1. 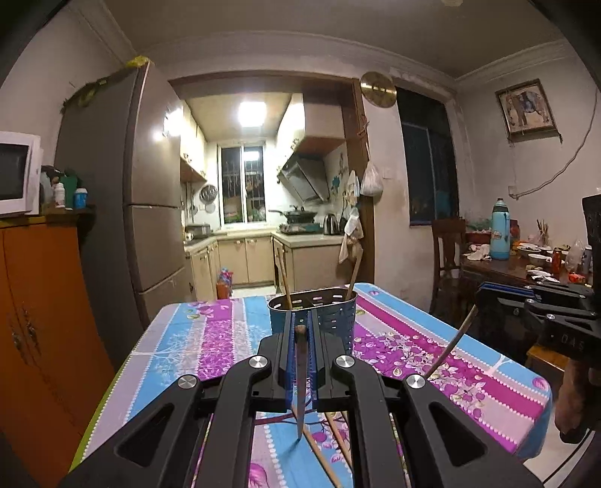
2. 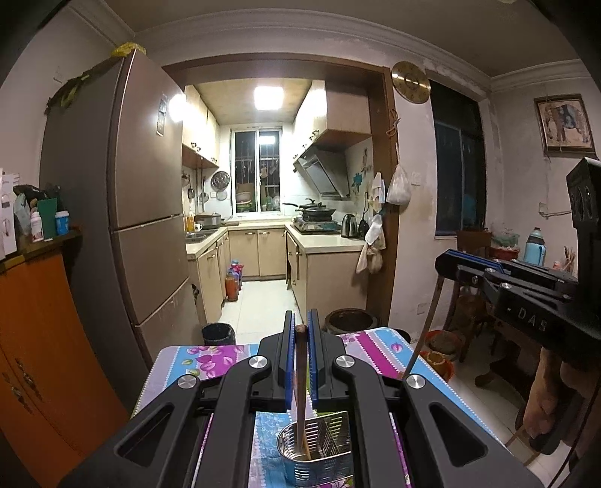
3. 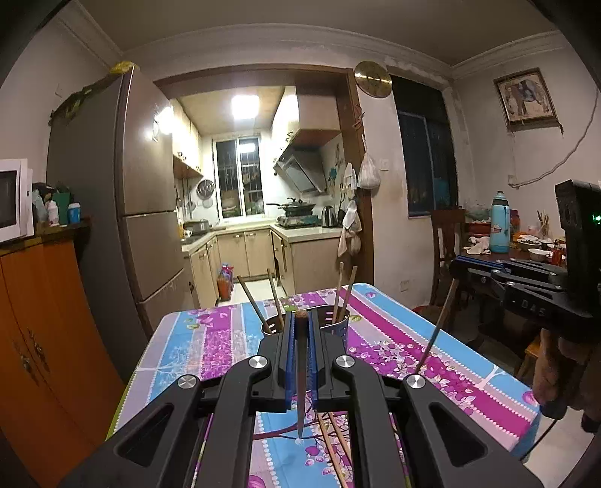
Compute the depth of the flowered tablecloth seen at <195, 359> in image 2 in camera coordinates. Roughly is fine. about 572 millimeters
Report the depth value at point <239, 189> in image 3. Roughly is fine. about 3553 millimeters
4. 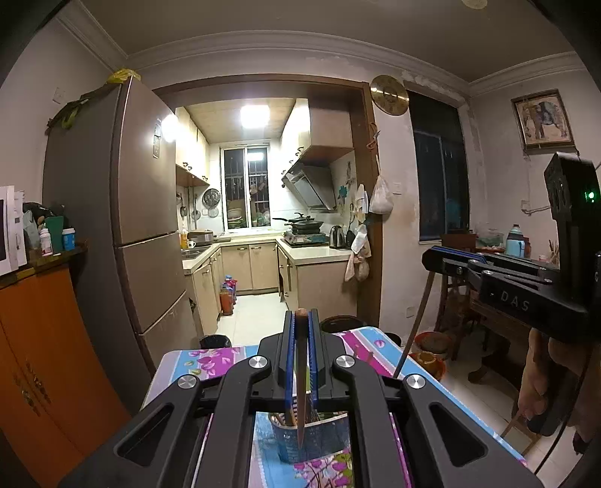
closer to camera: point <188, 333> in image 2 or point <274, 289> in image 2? point <188, 333> in image 2
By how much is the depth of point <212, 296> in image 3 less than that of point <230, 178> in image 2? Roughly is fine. 991 millimeters
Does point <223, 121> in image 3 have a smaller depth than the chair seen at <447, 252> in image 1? no
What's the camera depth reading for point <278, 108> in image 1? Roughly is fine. about 2391 millimeters
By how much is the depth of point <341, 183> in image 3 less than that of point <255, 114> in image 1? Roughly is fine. 515 millimeters
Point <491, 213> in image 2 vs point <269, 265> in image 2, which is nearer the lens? point <491, 213> in image 2
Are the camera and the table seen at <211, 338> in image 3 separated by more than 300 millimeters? yes
